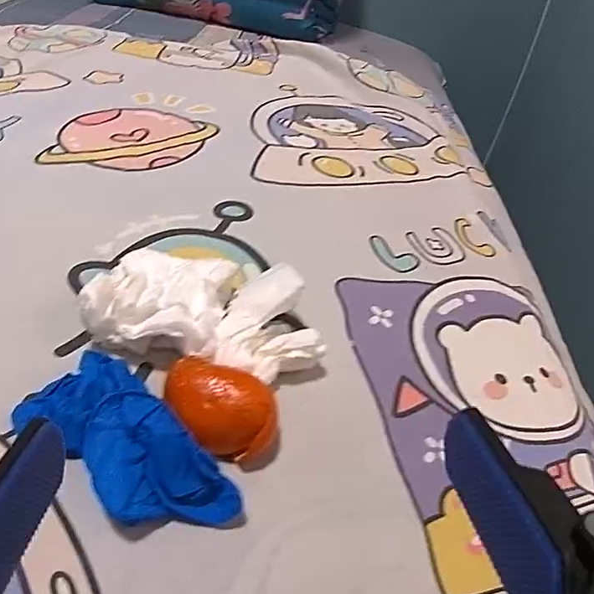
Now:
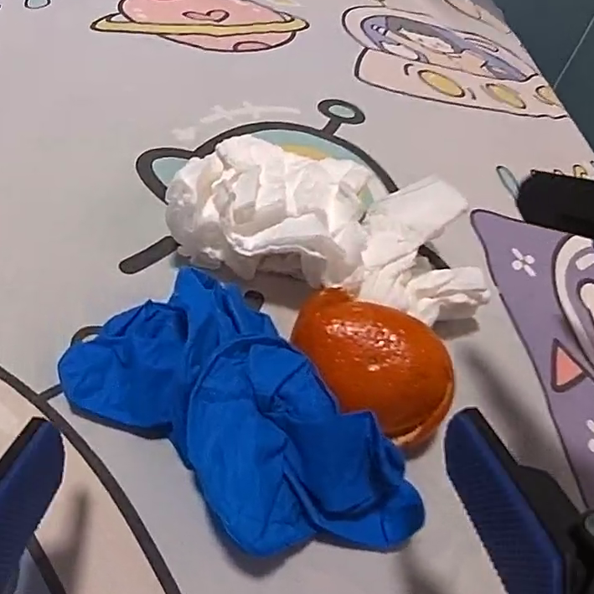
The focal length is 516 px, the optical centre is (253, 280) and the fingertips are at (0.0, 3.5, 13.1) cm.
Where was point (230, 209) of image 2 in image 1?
[120, 308]
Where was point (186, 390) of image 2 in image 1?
[82, 425]
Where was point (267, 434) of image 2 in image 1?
[131, 449]
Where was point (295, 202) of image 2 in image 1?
[166, 298]
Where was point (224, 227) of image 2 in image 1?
[118, 321]
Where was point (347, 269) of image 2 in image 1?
[201, 342]
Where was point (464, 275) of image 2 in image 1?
[301, 336]
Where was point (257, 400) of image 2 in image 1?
[127, 430]
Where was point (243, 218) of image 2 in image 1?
[129, 313]
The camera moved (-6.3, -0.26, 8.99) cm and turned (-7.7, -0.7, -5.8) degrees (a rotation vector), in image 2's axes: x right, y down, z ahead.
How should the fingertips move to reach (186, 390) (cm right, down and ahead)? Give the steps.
Same point in image 1: (82, 425)
Lens distortion: too large to triangulate
Estimated depth ≈ 14.2 cm
Right of the camera = (x − centre x) × depth / focal length = (186 − 253) × 14.2 / 516 = -1.8 cm
Down from the camera = (y − centre y) × depth / focal length = (390 − 280) × 14.2 / 516 = 3.0 cm
Offset = (right, down, depth) − fingertips = (-1.8, 3.0, 14.2) − (0.0, 3.5, 13.1) = (-1.8, -0.5, 1.1) cm
Between the fingers? maybe
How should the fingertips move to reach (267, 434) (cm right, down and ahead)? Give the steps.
Same point in image 1: (131, 449)
Lens distortion: too large to triangulate
Estimated depth ≈ 14.2 cm
Right of the camera ≈ 0.4 cm
Down from the camera ≈ 4.4 cm
Offset = (right, down, depth) − fingertips = (0.4, 4.4, 14.2) − (0.0, 3.5, 13.1) = (0.4, 0.9, 1.1) cm
Between the fingers? maybe
